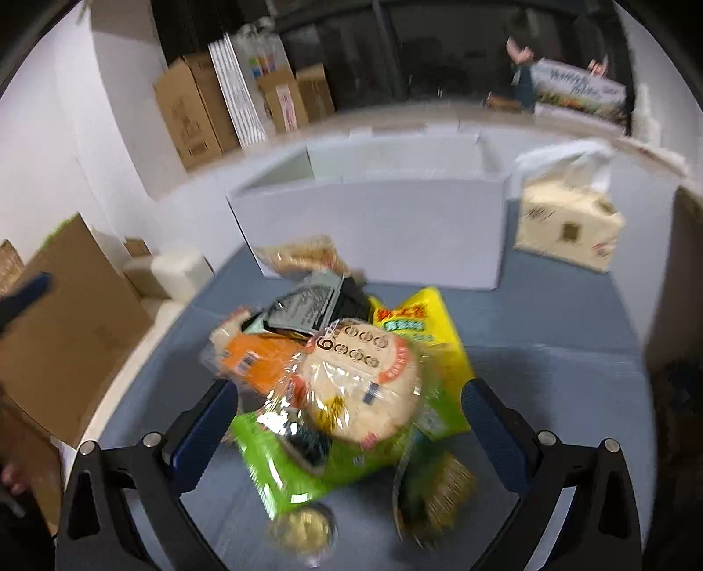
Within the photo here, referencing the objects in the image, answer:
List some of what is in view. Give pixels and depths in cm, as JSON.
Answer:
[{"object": "white box", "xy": [374, 219], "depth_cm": 23.3}, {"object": "round cracker pack", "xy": [360, 387], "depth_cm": 15.0}, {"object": "tissue pack", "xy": [567, 229], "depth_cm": 21.4}, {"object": "yellow pack", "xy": [421, 333], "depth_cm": 20.8}]

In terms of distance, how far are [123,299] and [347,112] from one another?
0.991m

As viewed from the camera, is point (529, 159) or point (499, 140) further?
point (499, 140)

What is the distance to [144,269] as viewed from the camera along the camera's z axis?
853 mm

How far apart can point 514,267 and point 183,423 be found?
313 millimetres

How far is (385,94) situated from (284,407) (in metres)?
0.997

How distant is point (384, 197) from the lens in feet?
0.698

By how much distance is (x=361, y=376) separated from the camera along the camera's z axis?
152 millimetres

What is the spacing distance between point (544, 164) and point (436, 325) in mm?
216

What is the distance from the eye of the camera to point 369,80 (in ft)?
2.308

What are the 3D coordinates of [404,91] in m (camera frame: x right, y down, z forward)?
(0.200, -0.727, 0.697)

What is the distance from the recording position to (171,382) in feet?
0.827

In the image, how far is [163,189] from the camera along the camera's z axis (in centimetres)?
65.4

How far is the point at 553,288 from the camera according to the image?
0.222 m

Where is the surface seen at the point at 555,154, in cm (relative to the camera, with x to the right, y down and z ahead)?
(22.0, -15.8, 18.6)

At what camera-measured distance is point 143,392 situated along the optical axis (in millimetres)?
247

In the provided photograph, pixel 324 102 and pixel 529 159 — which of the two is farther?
pixel 324 102

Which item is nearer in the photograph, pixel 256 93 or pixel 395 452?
pixel 395 452
